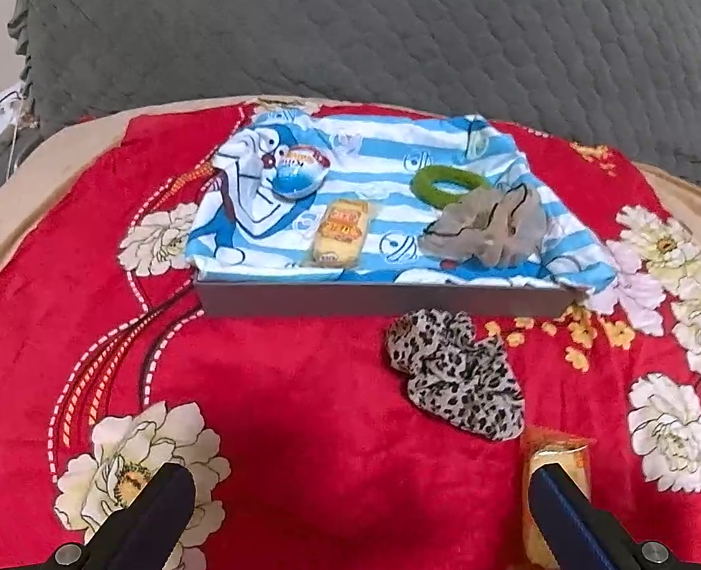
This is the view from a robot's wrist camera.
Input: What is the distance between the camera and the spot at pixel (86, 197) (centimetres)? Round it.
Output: Approx. 38 cm
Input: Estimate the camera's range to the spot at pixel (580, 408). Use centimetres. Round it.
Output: Approx. 25 cm
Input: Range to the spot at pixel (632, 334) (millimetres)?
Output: Approx. 285 mm
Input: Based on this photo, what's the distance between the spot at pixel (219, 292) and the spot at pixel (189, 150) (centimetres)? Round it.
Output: Approx. 26 cm
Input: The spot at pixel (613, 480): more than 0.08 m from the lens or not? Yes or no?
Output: Yes
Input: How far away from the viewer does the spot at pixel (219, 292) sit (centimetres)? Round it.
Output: Approx. 28 cm
